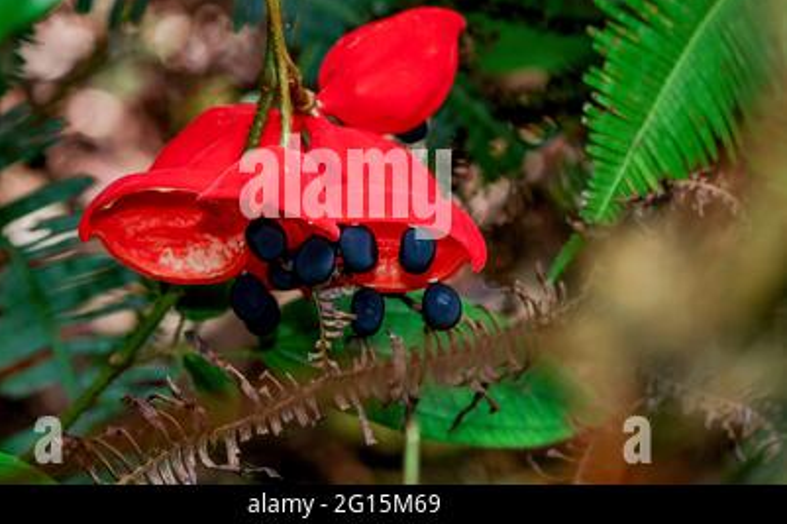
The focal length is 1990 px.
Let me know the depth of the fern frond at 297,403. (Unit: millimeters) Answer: 610 millimeters, roughly.
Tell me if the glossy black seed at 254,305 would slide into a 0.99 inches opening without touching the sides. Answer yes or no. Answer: Yes.
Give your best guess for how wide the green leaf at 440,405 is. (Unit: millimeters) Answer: Something like 52 millimeters.
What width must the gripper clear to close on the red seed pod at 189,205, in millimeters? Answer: About 43 millimeters, judging by the image.
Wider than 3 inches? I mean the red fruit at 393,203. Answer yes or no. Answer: No.
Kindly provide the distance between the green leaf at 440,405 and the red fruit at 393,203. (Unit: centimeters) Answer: About 18.3 centimeters, straight-line.
